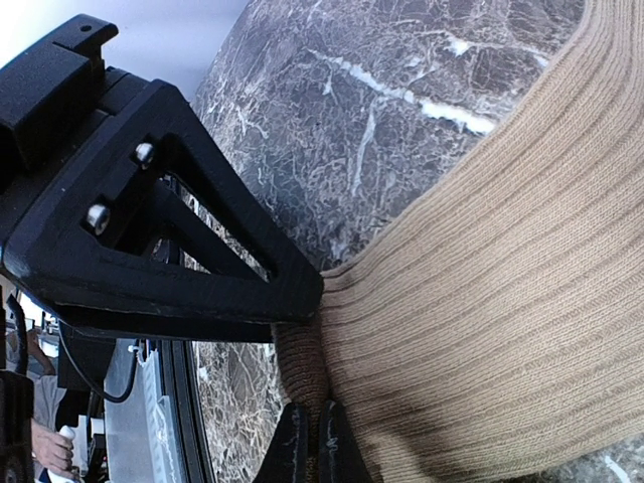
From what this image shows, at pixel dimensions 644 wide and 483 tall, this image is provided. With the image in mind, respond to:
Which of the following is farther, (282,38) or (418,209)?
(282,38)

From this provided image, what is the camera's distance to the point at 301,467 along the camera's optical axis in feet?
0.210

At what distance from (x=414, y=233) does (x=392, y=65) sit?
0.232ft

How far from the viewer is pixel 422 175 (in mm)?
98

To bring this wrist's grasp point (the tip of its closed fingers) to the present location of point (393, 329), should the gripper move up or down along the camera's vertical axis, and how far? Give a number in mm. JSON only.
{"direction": "up", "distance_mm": 28}

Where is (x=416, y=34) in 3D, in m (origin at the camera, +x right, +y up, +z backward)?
(0.040, 0.080, -0.112)

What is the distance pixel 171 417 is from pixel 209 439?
7.4 centimetres

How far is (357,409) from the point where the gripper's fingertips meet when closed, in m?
0.013

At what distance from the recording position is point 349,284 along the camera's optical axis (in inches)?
4.36

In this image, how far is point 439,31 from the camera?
0.337 ft

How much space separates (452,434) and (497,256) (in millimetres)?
44

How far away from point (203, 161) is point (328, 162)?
0.061 meters

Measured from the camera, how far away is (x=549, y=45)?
0.069 metres

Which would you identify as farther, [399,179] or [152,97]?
[399,179]

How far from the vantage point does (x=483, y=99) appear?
3.35 inches

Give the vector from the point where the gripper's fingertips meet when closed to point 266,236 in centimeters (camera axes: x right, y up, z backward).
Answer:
(-1.3, 5.3, -0.3)

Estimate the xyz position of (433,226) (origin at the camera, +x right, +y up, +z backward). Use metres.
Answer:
(0.032, 0.004, -0.088)

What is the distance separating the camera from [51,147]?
0.215ft

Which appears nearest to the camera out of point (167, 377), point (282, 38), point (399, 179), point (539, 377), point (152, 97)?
point (539, 377)

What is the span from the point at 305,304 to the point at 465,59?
9.2 centimetres

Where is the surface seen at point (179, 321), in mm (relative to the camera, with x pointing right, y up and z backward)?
(-44, -26, -107)

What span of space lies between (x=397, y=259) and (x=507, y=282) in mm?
34

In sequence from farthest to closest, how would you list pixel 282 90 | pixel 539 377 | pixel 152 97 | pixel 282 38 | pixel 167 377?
pixel 167 377 → pixel 282 38 → pixel 282 90 → pixel 152 97 → pixel 539 377

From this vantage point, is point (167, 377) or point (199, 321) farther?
point (167, 377)

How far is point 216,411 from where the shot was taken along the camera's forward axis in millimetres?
168

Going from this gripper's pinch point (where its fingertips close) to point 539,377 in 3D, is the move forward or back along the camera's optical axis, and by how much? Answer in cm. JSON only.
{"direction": "back", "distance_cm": 3.7}

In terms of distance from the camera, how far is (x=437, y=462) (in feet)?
0.228
